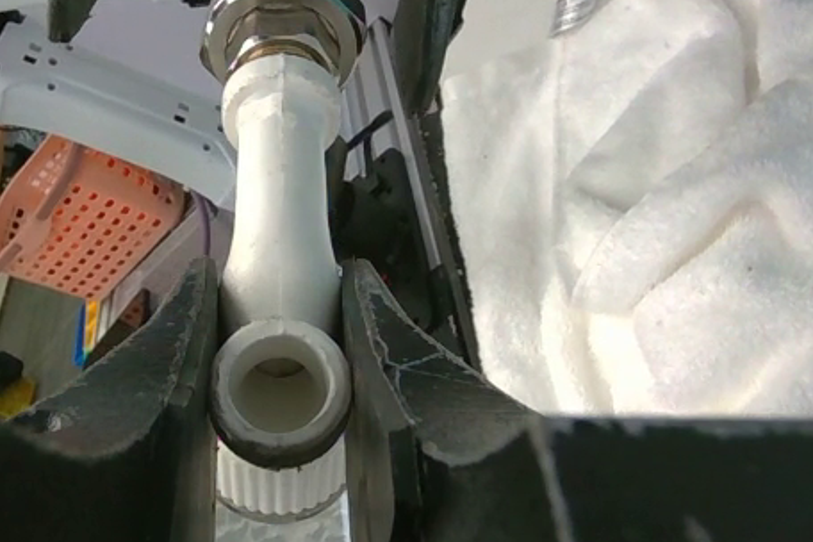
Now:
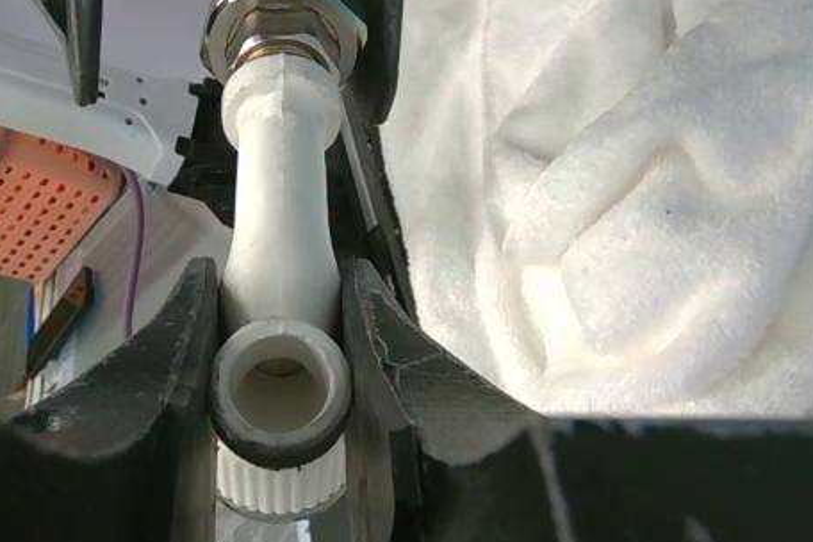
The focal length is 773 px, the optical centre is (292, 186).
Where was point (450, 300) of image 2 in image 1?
[514, 344]
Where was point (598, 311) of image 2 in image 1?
[672, 365]
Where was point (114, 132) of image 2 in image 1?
[191, 157]
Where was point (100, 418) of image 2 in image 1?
on the gripper
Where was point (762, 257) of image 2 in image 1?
out of view
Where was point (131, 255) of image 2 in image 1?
hidden
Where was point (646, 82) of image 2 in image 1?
[728, 136]
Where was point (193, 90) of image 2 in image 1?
hidden
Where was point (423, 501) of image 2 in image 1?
on the gripper
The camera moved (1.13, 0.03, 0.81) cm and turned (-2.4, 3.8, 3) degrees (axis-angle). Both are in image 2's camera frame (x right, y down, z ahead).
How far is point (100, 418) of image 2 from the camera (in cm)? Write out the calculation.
Match in image 1: it moves with the camera, so can't triangulate
Depth by eye: about 7.4 cm
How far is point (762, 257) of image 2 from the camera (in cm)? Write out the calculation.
Match in image 1: out of view, so can't triangulate
Depth by eye: about 28.7 cm
